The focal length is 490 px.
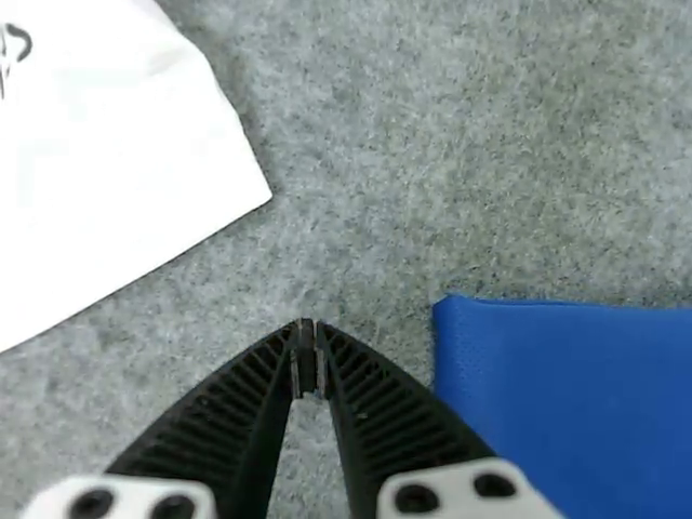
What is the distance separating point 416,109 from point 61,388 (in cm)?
13.5

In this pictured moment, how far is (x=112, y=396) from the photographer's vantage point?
14.6cm

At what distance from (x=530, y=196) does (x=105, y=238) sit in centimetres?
13.1

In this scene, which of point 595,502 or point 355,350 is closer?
point 355,350

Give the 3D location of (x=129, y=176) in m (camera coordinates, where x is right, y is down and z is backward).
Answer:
(-0.058, -0.022, -0.141)

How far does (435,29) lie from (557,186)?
6.3 cm

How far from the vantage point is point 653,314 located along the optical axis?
0.16 m

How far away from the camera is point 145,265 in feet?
0.47

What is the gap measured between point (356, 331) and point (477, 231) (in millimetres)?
50

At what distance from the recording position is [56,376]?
0.14 meters

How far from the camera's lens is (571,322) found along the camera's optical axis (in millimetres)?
152

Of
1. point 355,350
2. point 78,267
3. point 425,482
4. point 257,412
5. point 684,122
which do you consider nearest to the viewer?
point 425,482

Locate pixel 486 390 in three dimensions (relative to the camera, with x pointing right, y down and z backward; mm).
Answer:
(47, 42, -151)

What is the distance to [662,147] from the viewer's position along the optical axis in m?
0.16

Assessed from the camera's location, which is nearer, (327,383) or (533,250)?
(327,383)

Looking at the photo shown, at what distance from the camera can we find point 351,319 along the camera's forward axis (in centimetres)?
15.4

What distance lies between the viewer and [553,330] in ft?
0.50

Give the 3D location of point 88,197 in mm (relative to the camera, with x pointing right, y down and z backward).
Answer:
(-70, -16, -140)

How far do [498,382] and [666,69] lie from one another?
0.385 feet

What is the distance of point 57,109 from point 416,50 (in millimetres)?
105

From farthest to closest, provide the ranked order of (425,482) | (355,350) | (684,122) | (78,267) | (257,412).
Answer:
(684,122) > (78,267) > (355,350) > (257,412) > (425,482)

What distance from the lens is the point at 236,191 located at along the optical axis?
0.467 ft

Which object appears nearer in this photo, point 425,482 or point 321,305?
point 425,482
